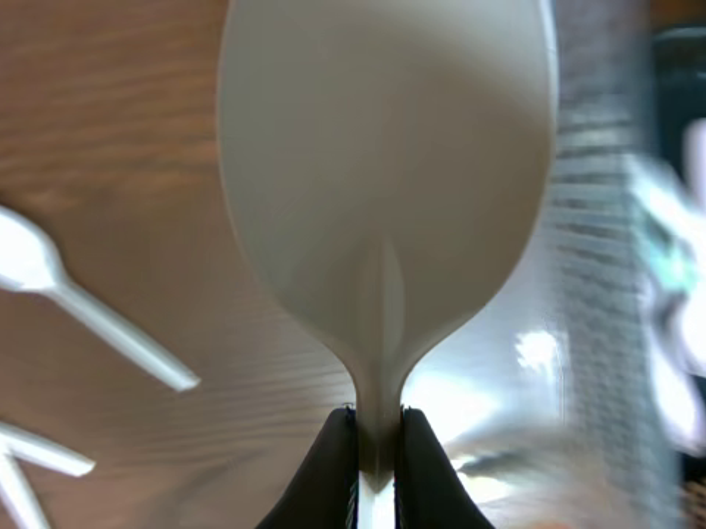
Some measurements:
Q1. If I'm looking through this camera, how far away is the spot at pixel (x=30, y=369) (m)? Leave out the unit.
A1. 0.313

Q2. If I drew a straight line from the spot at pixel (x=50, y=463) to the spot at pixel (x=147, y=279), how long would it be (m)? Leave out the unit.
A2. 0.144

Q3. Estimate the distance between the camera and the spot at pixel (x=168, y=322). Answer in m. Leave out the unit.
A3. 0.310

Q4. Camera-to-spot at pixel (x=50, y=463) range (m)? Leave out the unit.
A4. 0.324

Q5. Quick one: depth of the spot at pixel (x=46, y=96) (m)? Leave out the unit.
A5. 0.286

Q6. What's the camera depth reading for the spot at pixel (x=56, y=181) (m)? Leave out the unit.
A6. 0.294

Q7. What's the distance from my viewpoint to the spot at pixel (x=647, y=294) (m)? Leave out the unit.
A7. 0.310

